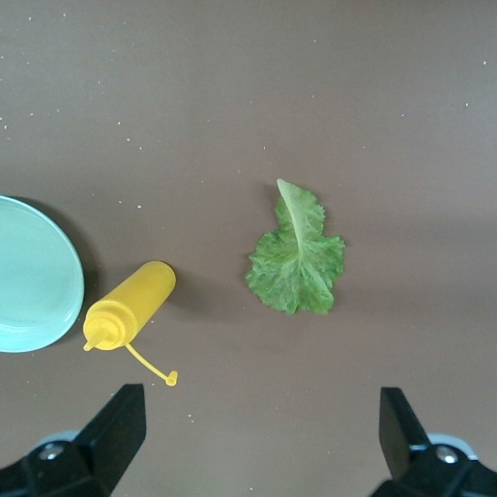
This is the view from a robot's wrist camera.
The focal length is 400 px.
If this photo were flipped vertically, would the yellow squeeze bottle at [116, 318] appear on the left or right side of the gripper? left
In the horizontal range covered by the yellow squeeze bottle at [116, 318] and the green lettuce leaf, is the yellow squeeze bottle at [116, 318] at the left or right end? left
